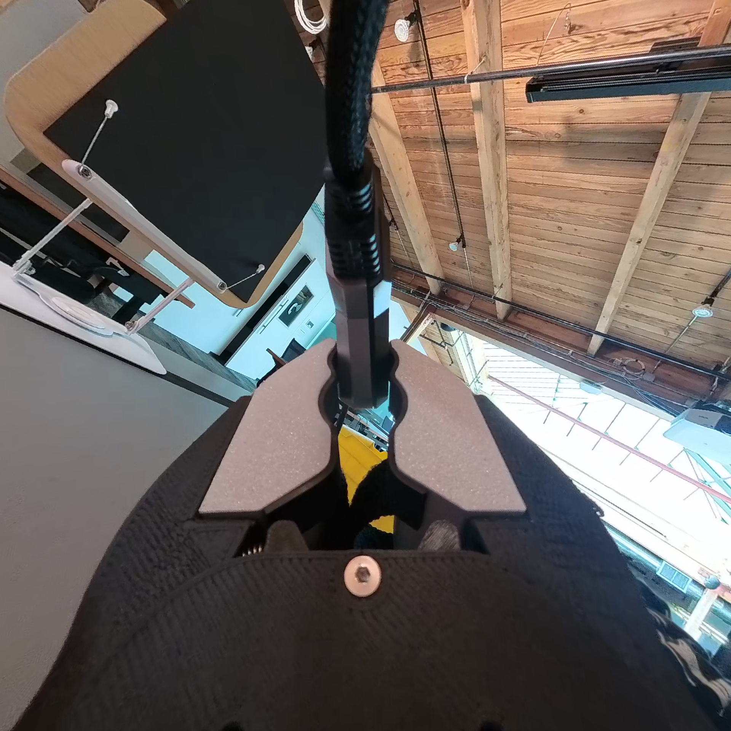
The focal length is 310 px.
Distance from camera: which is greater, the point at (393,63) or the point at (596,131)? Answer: the point at (393,63)
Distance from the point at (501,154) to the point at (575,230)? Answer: 1.02 meters
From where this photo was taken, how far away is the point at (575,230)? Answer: 2.96 meters
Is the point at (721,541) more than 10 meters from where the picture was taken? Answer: no
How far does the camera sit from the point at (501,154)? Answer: 2.74 meters
